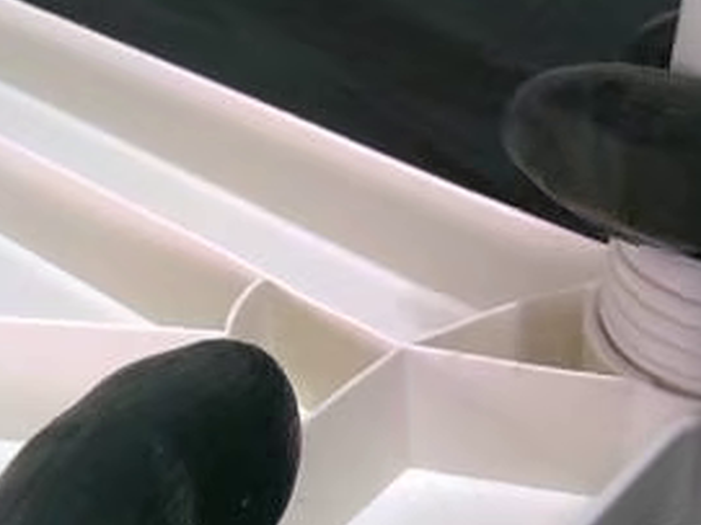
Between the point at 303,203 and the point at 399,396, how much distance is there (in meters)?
0.075

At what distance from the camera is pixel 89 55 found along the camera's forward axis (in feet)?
0.945

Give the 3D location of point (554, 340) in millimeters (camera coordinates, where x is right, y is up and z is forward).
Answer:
(42, -16, 210)

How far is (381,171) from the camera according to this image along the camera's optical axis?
0.236 metres

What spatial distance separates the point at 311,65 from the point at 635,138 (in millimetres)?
213

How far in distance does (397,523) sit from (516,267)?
6.1 centimetres

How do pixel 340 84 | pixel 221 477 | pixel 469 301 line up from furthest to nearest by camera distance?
pixel 340 84, pixel 469 301, pixel 221 477

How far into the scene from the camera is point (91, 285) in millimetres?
247

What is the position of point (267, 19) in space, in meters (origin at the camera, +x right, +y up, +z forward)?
(-0.028, 0.087, 0.396)

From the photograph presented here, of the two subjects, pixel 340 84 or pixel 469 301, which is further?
pixel 340 84

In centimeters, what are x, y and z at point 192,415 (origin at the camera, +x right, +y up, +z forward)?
(-1.2, -1.2, 8.7)

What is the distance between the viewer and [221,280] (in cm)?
22.1

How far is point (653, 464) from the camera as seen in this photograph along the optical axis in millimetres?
173

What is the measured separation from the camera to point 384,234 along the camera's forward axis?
9.48 inches

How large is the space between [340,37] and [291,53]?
0.075 feet

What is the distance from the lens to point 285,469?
0.098m

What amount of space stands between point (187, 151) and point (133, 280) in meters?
0.049

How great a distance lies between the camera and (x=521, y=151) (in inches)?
7.07

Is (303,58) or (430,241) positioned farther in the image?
(303,58)

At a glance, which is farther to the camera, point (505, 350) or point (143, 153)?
point (143, 153)

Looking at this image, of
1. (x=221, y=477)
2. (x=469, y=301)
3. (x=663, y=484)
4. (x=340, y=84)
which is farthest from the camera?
(x=340, y=84)

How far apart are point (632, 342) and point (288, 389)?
100 millimetres

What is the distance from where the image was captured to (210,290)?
223 millimetres
